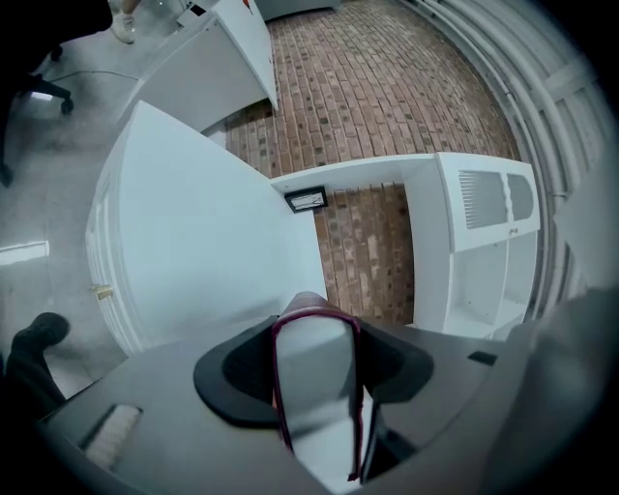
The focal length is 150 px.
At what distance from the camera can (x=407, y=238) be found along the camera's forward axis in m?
0.65

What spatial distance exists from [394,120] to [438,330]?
0.97 meters

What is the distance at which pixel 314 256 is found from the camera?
2.135ft

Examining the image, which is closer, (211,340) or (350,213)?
(211,340)

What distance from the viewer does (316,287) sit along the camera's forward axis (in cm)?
65.9

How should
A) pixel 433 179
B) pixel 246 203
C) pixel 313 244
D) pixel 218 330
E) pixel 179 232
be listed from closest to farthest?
pixel 179 232 → pixel 218 330 → pixel 246 203 → pixel 433 179 → pixel 313 244

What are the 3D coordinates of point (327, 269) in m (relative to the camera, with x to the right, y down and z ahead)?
(0.077, 0.117, 0.727)

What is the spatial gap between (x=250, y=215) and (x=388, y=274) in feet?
2.24

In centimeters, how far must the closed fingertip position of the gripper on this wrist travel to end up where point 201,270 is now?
15.2

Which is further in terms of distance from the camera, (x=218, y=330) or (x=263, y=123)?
(x=263, y=123)

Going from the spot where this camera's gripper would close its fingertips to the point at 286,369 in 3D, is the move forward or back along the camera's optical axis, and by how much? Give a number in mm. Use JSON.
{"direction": "back", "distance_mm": 42}

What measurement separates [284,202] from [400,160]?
15.92 inches

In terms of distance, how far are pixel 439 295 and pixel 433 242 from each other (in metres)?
0.20

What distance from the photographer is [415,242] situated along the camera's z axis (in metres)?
0.57

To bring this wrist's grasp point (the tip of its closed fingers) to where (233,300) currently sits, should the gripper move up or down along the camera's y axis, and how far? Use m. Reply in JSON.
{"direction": "down", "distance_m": 0.029}

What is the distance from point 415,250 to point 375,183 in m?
0.35

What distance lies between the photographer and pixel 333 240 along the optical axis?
0.71 meters

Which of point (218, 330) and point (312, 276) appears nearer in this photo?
point (218, 330)

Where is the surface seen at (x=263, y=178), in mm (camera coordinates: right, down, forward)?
(-129, -181, 358)

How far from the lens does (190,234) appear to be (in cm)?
14.3

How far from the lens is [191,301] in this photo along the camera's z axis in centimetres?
13.2

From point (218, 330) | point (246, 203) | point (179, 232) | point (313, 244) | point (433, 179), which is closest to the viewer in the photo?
point (179, 232)

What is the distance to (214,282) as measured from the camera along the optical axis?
0.559ft

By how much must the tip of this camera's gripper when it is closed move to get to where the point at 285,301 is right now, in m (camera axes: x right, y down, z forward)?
(-0.079, 0.097, 0.271)

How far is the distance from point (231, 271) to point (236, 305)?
0.06 m

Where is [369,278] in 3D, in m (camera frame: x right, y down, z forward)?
(0.292, 0.166, 0.701)

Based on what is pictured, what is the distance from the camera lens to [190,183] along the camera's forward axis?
14.4cm
